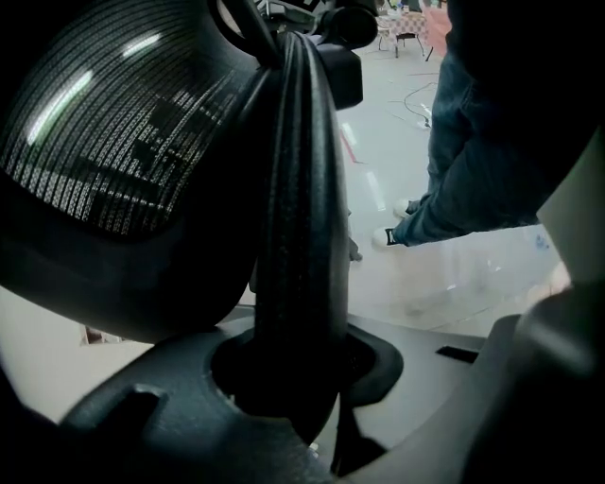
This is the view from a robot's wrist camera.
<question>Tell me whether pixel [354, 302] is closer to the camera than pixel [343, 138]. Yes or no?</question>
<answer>yes</answer>
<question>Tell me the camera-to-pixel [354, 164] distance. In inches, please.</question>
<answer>42.3 inches</answer>
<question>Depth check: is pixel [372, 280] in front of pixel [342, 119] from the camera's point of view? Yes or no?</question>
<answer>yes</answer>
